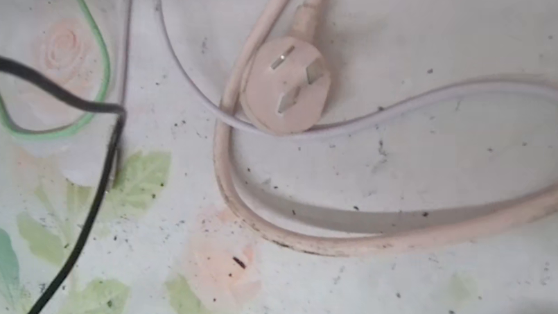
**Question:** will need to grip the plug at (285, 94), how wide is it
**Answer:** 3.3 centimetres

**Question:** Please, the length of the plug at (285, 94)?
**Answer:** 5.1 centimetres

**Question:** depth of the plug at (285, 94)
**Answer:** 18.4 centimetres

